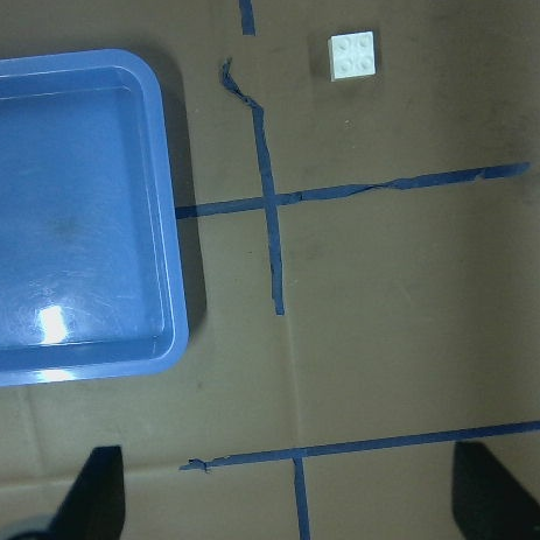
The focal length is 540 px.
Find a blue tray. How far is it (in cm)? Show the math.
Position in the image: (26, 263)
Endpoints: (3, 61), (30, 383)
Apparent size = sqrt((30 - 3)^2 + (383 - 61)^2) = 323 px
Real size ≈ 26.4 cm
Distance = focal length * real size / apparent size = 540 * 26.4 / 323 = 44.1 cm
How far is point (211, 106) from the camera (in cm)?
44.8
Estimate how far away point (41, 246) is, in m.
0.473
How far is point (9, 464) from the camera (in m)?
0.520
